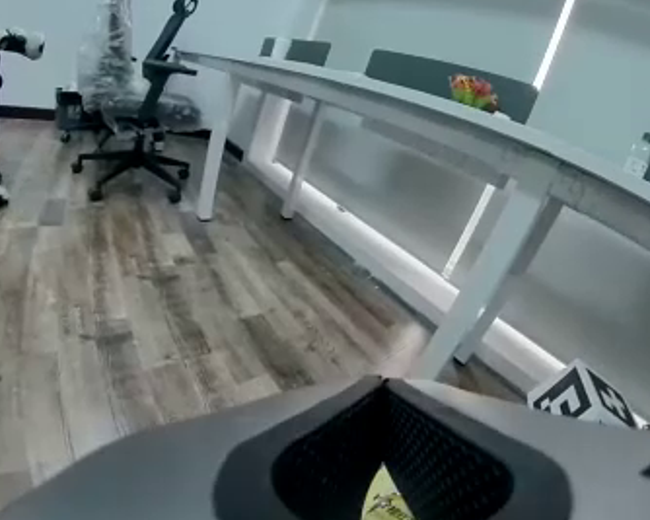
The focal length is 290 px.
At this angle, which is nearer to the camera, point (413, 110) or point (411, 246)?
point (413, 110)

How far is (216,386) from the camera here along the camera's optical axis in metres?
0.71

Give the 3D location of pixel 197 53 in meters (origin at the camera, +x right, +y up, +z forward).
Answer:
(-0.709, 1.051, 1.313)

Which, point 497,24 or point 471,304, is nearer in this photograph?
point 471,304

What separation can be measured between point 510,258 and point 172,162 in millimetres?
1828

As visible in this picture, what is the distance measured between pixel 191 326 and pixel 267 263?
47.4cm

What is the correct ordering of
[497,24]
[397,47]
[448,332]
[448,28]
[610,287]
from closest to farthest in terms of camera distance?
[448,332] < [610,287] < [497,24] < [448,28] < [397,47]

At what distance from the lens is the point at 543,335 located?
3.406ft

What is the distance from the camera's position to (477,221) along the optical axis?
123.8 centimetres

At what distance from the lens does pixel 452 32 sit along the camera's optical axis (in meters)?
1.16

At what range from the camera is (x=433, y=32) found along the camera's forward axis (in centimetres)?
124.8

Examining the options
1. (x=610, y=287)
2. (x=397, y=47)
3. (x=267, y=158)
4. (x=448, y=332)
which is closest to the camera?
(x=448, y=332)

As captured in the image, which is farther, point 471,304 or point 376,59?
point 376,59

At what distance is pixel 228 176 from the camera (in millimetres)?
2093

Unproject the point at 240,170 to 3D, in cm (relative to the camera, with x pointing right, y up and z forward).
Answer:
(-68.7, 70.1, 228.8)

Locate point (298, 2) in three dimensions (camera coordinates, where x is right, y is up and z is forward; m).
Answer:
(-0.281, 1.917, 1.780)

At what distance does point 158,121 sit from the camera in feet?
4.08

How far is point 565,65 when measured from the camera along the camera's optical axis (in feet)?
2.65

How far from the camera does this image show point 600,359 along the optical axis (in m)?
0.86

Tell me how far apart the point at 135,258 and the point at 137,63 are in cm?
208.9

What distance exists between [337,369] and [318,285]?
436 mm

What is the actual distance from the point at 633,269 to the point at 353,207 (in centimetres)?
151.4

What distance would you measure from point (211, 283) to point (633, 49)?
186.9cm
